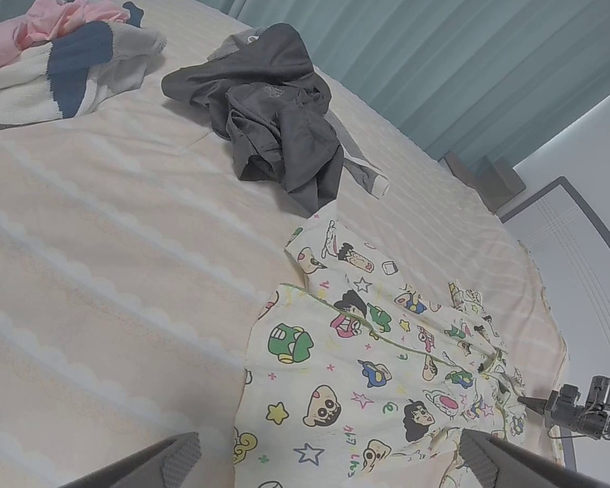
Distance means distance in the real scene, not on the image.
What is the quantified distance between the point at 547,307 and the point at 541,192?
2.763 ft

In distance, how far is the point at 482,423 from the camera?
34.0cm

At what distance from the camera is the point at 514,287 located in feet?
2.191

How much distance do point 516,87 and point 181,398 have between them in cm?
187.2

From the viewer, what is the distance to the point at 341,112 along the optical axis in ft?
2.850

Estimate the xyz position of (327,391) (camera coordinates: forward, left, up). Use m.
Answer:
(0.258, -0.022, -0.152)

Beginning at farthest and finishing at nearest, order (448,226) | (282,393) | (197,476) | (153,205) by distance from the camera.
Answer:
(448,226) > (153,205) > (282,393) > (197,476)

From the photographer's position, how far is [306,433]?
21.9 centimetres

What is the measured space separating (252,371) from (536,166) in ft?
6.108

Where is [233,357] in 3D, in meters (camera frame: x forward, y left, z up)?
(0.244, 0.070, -0.106)

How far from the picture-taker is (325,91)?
60.9 cm

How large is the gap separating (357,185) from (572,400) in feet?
2.106

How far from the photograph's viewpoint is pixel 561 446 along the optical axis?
45.9cm

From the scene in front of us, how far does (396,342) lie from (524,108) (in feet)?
5.573

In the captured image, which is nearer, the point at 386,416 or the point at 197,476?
the point at 197,476

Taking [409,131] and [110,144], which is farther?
[409,131]

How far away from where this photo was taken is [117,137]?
0.334m

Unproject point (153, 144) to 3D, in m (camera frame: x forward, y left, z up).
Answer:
(0.360, 0.209, 0.144)

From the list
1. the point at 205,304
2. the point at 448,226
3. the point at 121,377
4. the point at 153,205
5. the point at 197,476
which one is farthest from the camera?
the point at 448,226

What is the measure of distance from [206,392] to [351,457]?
0.520 ft

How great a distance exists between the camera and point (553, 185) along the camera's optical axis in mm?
1141

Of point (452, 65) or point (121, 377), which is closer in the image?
point (121, 377)

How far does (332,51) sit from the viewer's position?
1229 millimetres
